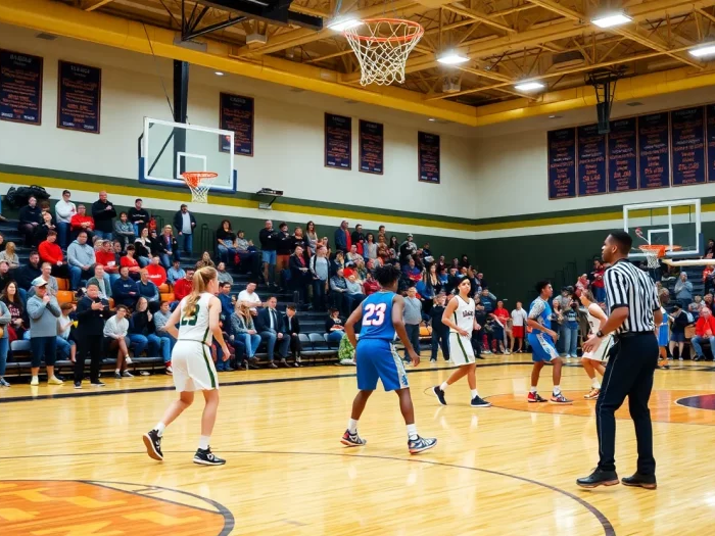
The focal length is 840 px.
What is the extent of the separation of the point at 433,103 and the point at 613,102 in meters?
5.66

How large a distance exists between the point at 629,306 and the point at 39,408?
800 cm

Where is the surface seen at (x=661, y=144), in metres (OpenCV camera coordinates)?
(9.47, -3.85, 25.92)

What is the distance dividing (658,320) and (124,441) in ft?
16.8

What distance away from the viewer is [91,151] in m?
20.7

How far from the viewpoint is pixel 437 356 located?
73.2ft

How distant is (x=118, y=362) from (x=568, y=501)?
11499 millimetres

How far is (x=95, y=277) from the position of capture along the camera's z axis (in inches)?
617

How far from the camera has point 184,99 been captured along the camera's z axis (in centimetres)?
1990

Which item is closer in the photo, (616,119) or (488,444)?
(488,444)

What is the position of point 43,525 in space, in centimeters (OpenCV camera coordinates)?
(-182, 149, 486)

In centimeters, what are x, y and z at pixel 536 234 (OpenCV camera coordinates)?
(622, -117, 2890)

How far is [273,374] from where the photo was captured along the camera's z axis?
17.1 meters

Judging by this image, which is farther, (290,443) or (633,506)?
(290,443)

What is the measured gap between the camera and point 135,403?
11550 millimetres

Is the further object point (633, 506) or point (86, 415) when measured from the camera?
point (86, 415)

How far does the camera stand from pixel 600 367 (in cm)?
1170

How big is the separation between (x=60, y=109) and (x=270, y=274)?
6.55 m

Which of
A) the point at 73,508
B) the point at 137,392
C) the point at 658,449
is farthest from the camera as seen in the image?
the point at 137,392

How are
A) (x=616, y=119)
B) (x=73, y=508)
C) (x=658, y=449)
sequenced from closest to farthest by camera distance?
(x=73, y=508) < (x=658, y=449) < (x=616, y=119)

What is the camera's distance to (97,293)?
1436cm

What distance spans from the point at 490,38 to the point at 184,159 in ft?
27.8

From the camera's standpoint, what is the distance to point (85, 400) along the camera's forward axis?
39.1ft
